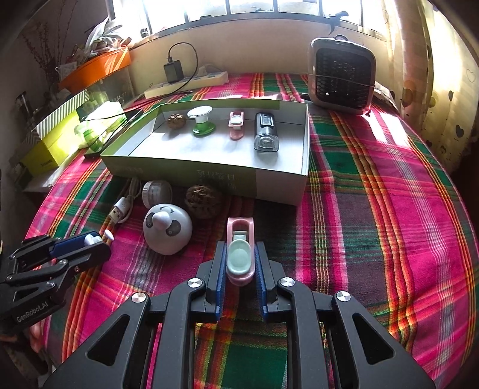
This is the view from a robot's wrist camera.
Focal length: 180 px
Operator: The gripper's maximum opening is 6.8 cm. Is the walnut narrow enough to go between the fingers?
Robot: Yes.
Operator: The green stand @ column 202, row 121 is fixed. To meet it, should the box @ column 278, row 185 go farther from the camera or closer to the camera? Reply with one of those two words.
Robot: Farther.
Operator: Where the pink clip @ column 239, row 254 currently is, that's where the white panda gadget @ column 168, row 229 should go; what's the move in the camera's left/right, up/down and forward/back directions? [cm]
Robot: Right by 5.3 cm, down by 1.1 cm and back by 2.1 cm.
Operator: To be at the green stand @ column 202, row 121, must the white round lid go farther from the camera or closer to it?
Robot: Farther.
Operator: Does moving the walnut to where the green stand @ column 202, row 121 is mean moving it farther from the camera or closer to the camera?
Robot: Farther.
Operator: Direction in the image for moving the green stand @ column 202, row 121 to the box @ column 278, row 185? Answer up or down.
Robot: Down.
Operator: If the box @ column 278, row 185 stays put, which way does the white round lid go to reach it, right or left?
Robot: Right.
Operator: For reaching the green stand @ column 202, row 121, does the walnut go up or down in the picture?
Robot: Up.
